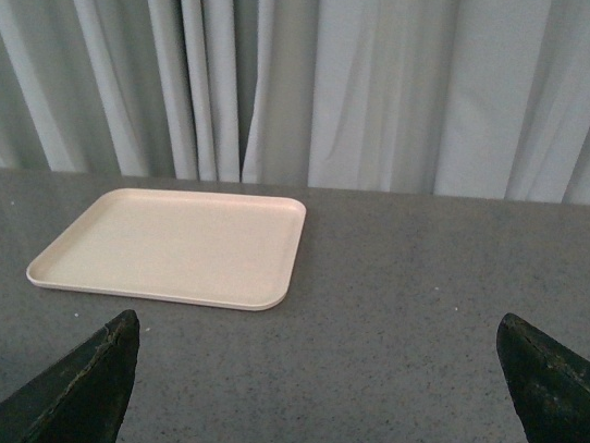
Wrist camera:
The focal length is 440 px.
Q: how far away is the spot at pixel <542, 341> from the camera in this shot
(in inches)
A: 3.4 in.
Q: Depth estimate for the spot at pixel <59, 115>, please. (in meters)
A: 0.693 m.
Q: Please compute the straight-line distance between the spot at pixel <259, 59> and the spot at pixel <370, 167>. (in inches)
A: 8.8 in.
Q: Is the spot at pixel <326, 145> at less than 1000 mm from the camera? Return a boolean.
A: True
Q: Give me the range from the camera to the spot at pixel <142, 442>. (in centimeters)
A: 32.7 cm.
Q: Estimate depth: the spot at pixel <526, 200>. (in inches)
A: 25.4 in.
